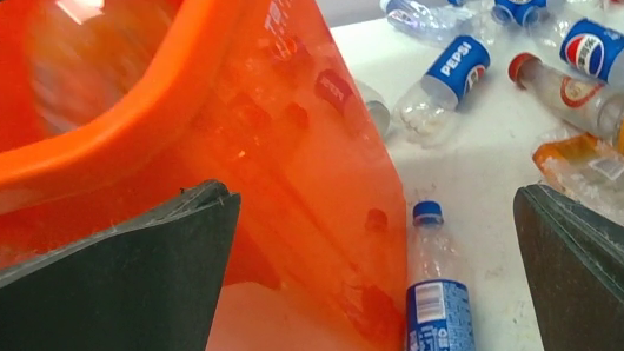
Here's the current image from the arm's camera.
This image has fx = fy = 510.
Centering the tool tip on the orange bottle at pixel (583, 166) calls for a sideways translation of 0.20 m to the right.
